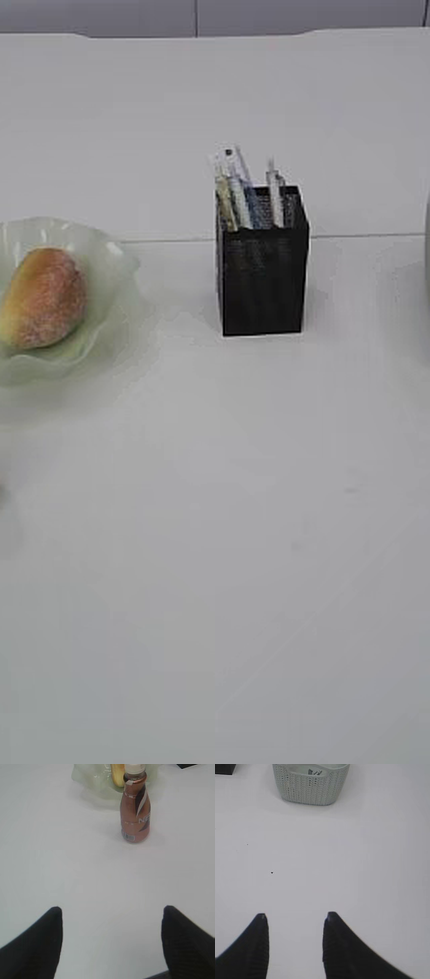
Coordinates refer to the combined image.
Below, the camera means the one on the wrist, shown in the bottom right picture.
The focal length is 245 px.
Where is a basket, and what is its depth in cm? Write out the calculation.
Position in the image: (311, 785)
Edge pixels: (275, 781), (344, 781)
Span in pixels = 344 − 275 = 69 px
Real span ≈ 13.5 cm
Distance from the camera = focal length × real span ÷ span in pixels = 245 × 13.5 ÷ 69 = 47.9 cm
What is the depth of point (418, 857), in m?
0.44
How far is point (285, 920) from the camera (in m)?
0.36
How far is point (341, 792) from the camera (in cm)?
54.7
